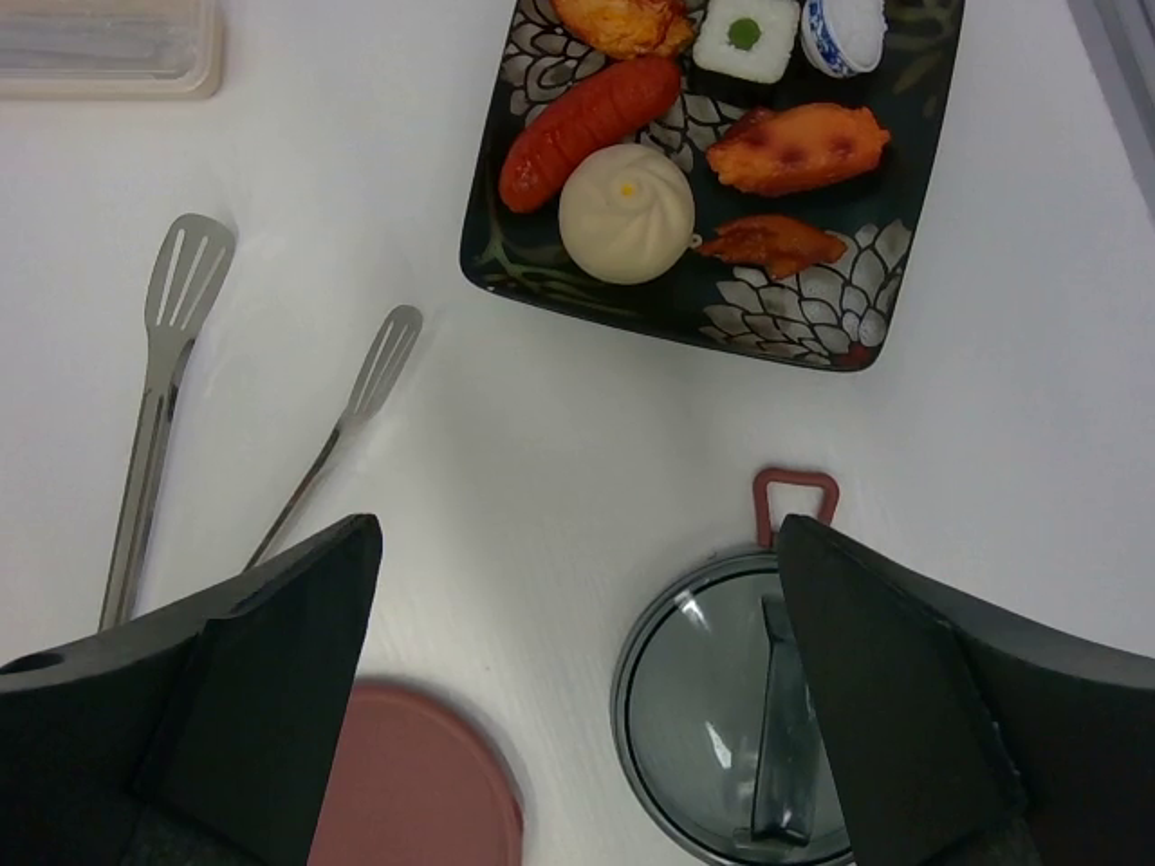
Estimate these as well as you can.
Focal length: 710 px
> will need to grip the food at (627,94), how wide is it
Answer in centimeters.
2.8 cm
